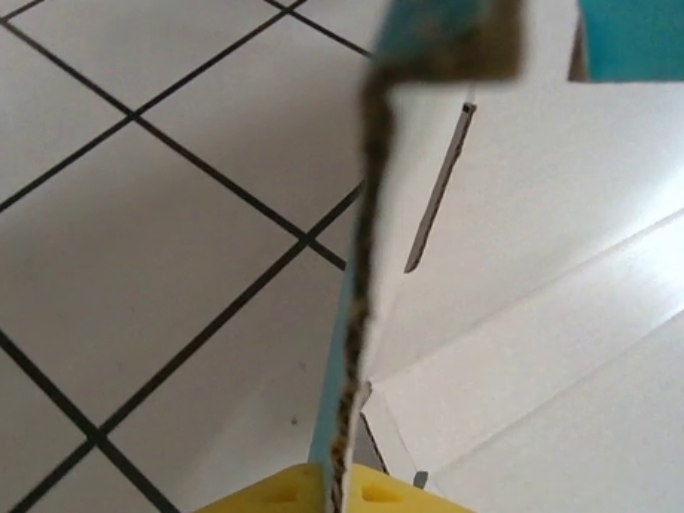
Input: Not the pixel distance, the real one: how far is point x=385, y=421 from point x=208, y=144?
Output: 137mm.
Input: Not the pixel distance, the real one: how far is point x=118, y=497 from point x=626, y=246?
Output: 189mm.
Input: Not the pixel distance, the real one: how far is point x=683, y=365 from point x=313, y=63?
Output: 196mm.
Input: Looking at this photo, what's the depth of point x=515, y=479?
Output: 172mm.
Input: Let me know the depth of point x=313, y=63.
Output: 278mm.
